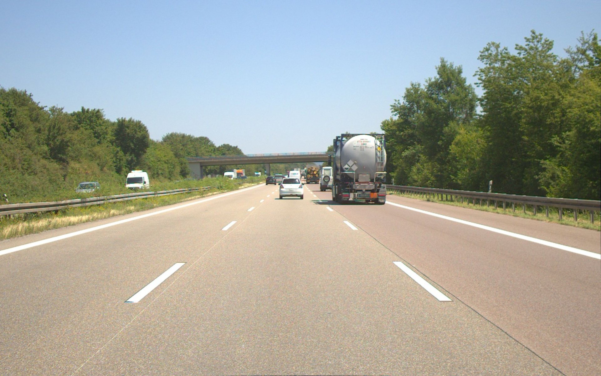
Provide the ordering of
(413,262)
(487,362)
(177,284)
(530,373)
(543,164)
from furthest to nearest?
(543,164) > (413,262) > (177,284) > (487,362) > (530,373)

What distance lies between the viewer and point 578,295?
13.6 metres

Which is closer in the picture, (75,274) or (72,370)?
(72,370)

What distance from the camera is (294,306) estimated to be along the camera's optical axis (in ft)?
40.8

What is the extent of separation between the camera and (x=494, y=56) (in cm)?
6467

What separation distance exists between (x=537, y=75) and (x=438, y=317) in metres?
46.0

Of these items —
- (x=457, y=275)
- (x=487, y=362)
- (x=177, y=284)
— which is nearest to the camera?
(x=487, y=362)

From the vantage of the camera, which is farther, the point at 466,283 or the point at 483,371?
the point at 466,283

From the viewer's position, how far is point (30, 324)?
11.0m

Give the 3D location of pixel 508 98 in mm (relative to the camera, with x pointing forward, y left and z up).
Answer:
(62421, -12229, 4973)

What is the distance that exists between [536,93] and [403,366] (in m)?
49.0

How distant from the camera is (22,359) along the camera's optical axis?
8819mm

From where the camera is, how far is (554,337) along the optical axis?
401 inches

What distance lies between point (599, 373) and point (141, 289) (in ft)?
25.0

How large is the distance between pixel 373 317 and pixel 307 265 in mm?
6679

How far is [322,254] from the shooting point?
67.3ft

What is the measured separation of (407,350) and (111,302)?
480cm

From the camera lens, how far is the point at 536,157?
60.5 meters

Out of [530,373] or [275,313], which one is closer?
[530,373]

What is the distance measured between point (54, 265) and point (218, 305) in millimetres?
6608

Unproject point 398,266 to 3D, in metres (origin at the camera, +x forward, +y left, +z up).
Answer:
(18.06, -1.68, -1.37)

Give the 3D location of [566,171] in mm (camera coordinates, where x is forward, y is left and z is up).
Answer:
(50992, -12745, 614)

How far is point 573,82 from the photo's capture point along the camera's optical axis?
54.0 meters
